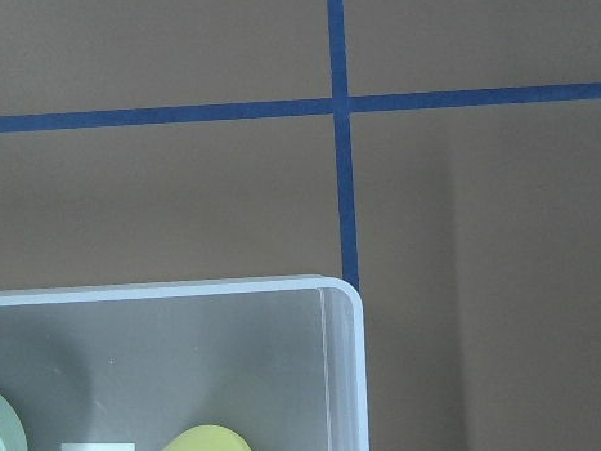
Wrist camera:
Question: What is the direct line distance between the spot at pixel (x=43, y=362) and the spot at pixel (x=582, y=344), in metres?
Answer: Approx. 0.330 meters

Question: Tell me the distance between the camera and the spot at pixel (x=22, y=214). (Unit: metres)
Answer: Approx. 0.371 meters

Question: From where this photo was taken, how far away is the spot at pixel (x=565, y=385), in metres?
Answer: Approx. 0.367 meters

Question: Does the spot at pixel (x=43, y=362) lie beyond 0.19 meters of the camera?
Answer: Yes

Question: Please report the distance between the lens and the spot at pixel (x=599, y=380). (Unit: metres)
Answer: Approx. 0.367 meters

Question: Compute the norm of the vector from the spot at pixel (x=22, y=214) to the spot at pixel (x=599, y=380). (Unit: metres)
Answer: Approx. 0.368 meters

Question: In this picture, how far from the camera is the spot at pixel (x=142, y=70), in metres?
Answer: Approx. 0.368 meters

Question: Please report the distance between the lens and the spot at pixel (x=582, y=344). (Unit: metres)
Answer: Approx. 0.367 meters

